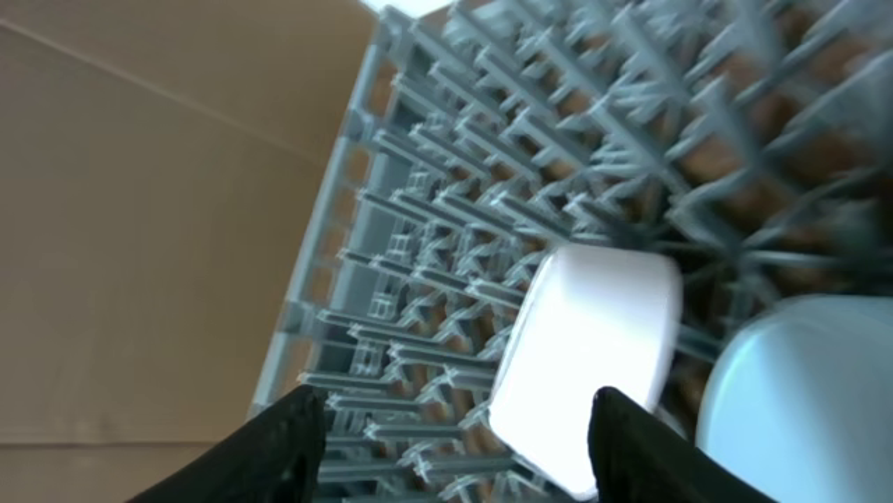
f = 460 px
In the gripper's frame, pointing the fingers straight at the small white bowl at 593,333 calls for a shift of 6 cm right and 4 cm down.
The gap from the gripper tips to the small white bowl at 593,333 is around 10 cm.
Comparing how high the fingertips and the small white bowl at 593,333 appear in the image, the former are lower.
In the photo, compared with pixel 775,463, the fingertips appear higher.
